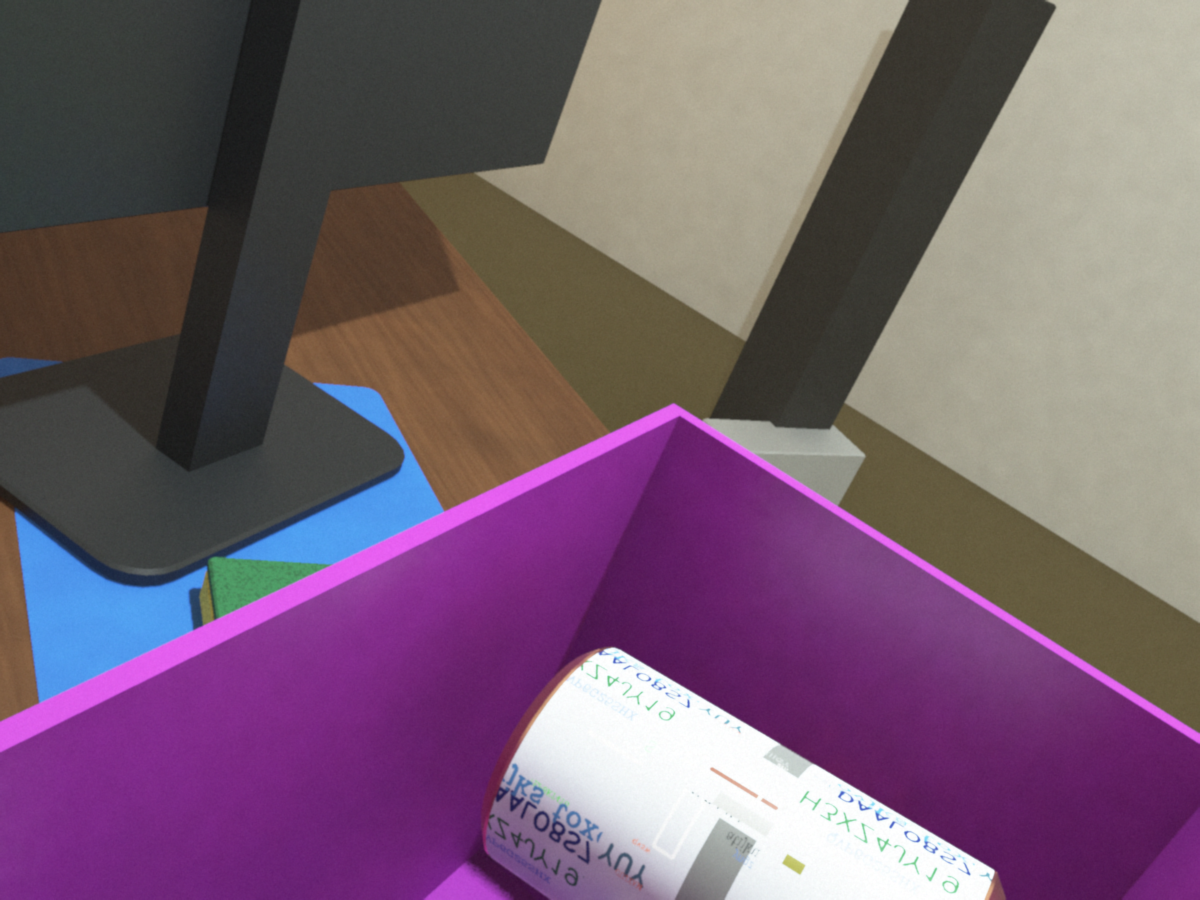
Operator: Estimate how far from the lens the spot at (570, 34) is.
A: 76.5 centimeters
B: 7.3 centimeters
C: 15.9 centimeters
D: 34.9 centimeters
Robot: A
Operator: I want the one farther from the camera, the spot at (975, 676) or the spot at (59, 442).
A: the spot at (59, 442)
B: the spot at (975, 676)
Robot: A
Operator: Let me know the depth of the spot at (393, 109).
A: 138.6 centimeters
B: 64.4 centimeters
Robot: B
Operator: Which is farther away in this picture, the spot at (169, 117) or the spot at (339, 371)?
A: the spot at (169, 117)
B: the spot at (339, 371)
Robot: B
